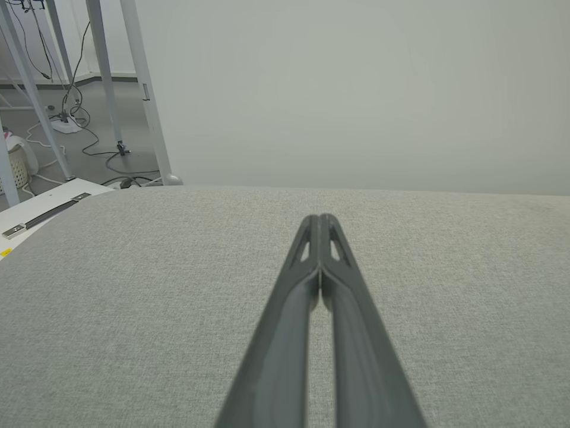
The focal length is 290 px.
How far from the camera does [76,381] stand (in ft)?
0.676

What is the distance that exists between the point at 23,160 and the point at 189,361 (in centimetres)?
129.7

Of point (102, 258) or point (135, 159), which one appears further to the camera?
point (135, 159)

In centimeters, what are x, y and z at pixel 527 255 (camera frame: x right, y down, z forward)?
(26.4, 4.5, 29.1)

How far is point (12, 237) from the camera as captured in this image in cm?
61.7

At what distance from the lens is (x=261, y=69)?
1.581ft

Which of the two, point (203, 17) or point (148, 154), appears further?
point (148, 154)

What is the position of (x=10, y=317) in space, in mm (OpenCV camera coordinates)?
(-231, 87, 252)

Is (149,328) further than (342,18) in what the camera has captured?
No

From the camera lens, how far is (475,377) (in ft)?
0.634

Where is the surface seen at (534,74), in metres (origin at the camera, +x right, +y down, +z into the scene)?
(0.435, -0.245, 0.452)

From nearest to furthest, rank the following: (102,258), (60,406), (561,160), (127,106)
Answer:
(60,406) < (102,258) < (561,160) < (127,106)

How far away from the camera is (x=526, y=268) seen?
10.84 inches

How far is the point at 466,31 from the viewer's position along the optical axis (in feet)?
1.398

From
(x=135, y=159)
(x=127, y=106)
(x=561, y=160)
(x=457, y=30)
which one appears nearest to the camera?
(x=457, y=30)

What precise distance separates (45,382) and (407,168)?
23.30 inches

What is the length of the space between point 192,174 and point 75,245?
0.313 meters

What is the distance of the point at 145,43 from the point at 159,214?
0.302 meters

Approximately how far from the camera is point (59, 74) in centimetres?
203.4

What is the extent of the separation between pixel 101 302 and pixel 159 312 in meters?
0.055

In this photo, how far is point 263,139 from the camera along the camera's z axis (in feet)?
1.817

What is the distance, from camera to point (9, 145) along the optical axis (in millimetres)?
1027

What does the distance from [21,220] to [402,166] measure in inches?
32.98
